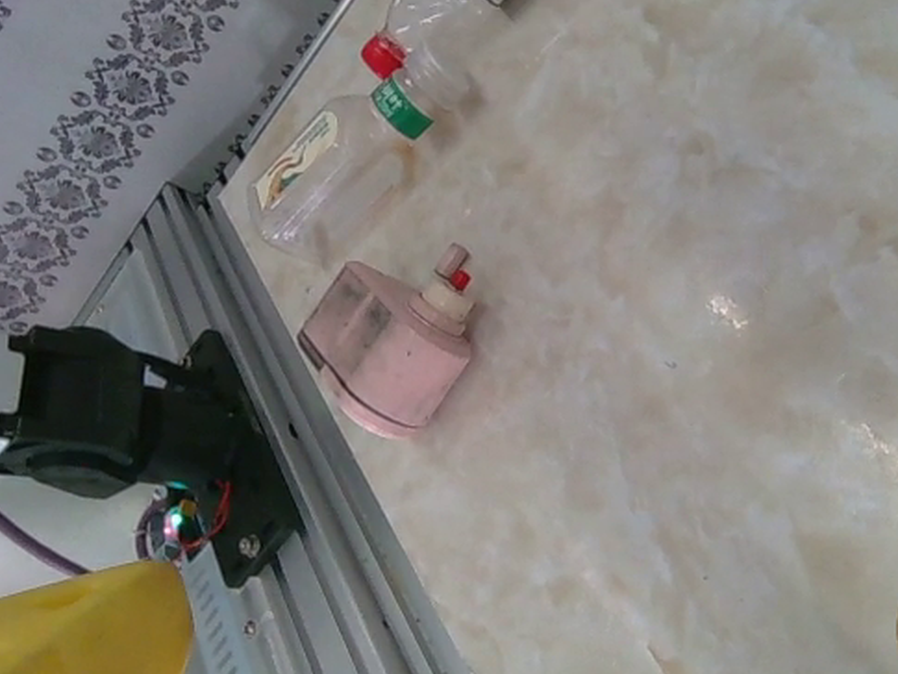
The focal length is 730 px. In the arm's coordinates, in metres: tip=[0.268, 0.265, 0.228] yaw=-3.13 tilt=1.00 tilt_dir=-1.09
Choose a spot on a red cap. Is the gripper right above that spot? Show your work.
Red cap: pixel (382, 54)
Going straight down, the gripper lands at: (891, 611)
Gap right in the image ≈ -0.239 m
Gap up in the image ≈ 0.343 m
Image right, in the arm's axes = (cos(yaw), sin(yaw)) = (cos(-3.13), sin(-3.13)) = (-1.000, -0.012)
Image up, in the arm's axes = (-sin(yaw), cos(yaw)) = (0.012, -1.000)
Move = gap right * image right + gap up * image up = -0.239 * (-1.000, -0.012) + 0.343 * (0.012, -1.000) = (0.243, -0.340) m
Target = tip + move = (0.268, 0.265) + (0.243, -0.340) = (0.511, -0.075) m
Distance to move = sqrt(0.243^2 + (-0.340)^2) = 0.418 m
Lined up (within 0.02 m)? 0.418 >= 0.02, so no
